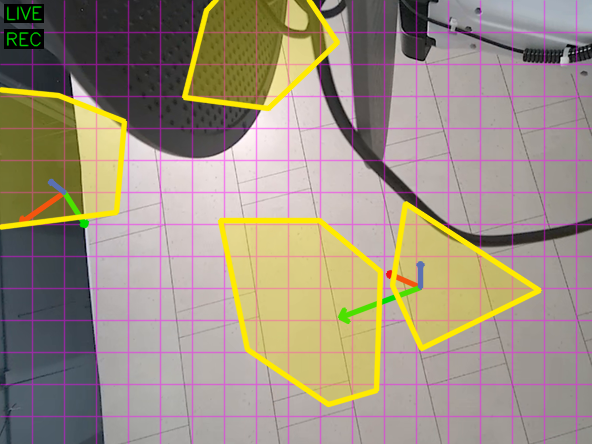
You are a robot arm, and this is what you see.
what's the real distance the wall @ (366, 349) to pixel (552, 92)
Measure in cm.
53.7 cm

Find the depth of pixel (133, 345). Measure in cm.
80.0 cm

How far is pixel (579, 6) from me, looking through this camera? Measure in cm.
28.6 cm

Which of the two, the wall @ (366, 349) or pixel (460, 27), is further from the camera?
the wall @ (366, 349)

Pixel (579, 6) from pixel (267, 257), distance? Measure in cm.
59.1 cm

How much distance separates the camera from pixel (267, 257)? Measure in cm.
78.2 cm

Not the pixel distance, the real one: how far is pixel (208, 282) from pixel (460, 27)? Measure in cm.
58.2 cm

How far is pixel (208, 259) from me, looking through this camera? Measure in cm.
79.8 cm

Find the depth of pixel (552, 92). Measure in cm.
72.1 cm

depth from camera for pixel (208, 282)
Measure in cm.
79.4 cm

